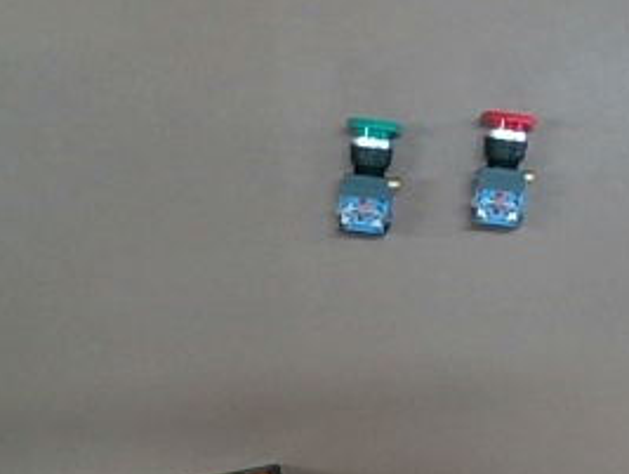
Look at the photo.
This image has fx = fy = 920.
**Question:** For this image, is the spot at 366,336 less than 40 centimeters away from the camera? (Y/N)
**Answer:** N

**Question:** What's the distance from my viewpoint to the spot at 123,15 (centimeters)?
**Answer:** 69.1 centimeters

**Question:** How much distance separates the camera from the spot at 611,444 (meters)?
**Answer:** 0.630 meters

